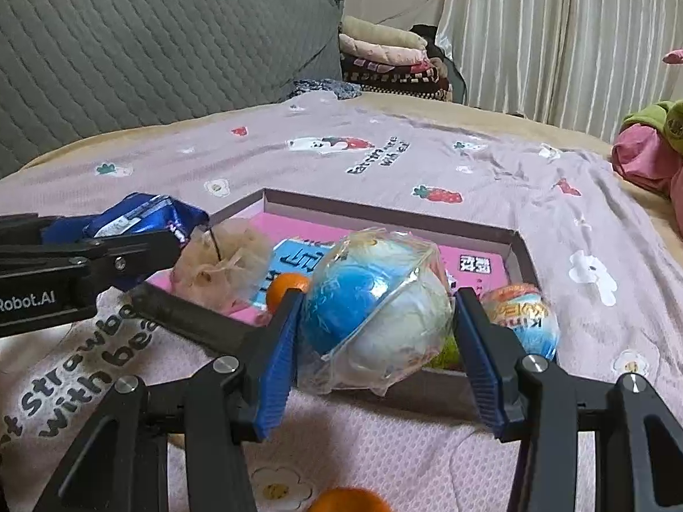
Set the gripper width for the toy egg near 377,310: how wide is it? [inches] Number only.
1.8

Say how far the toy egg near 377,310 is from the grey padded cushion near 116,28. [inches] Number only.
36.5

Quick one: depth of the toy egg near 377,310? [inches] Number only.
3.5

